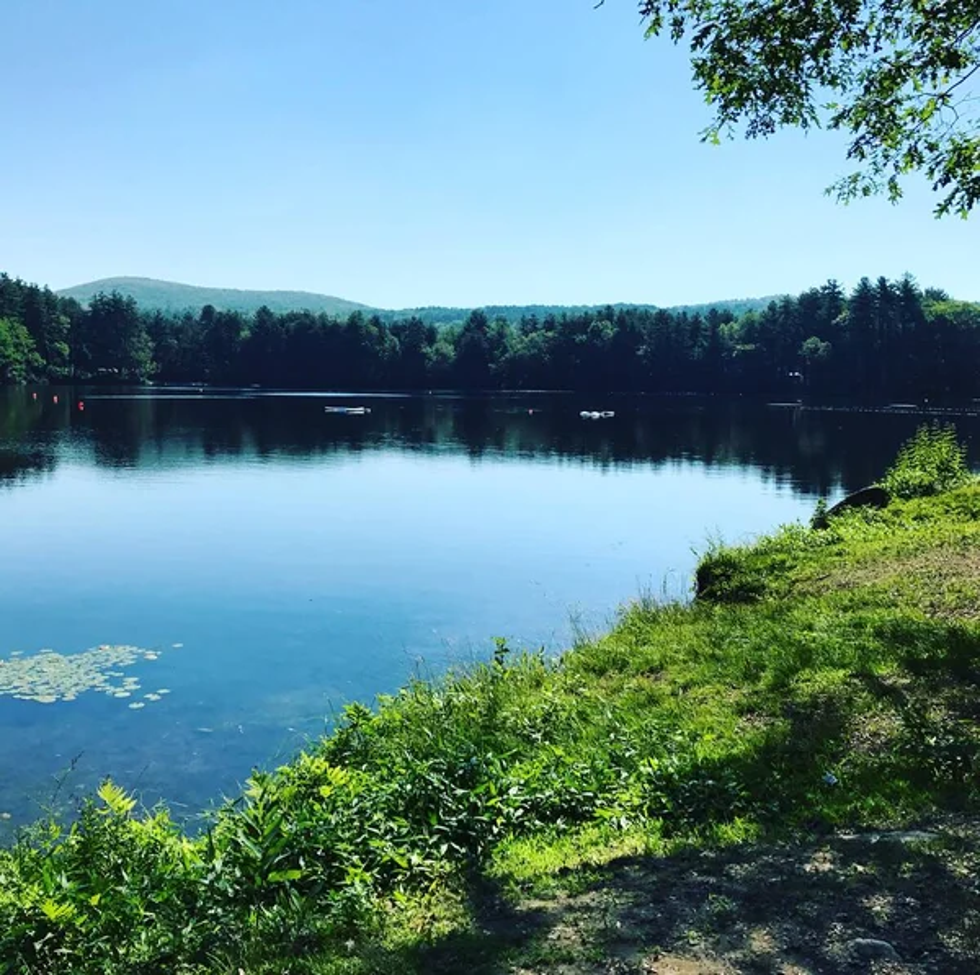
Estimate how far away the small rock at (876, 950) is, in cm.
495.7
